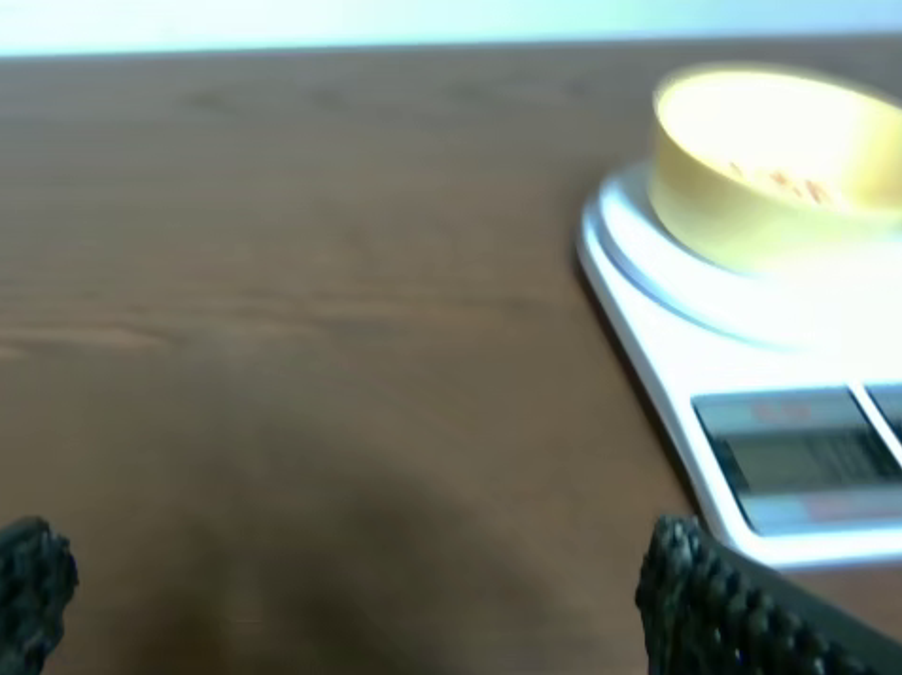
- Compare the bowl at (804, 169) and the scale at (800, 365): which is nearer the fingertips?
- The scale.
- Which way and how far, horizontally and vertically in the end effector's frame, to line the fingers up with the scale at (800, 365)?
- Right 0.178 m and down 0.045 m.
